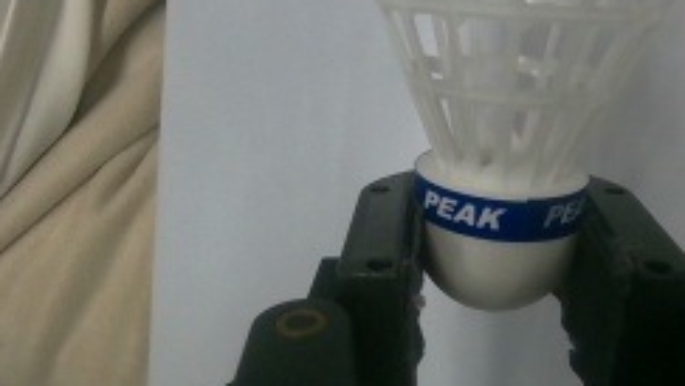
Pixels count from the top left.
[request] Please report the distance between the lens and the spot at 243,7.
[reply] 17.3 cm
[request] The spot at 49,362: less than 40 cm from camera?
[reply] yes
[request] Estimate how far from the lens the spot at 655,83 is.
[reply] 15.9 cm
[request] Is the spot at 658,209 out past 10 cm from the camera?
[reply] yes
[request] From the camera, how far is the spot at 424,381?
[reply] 17.1 cm
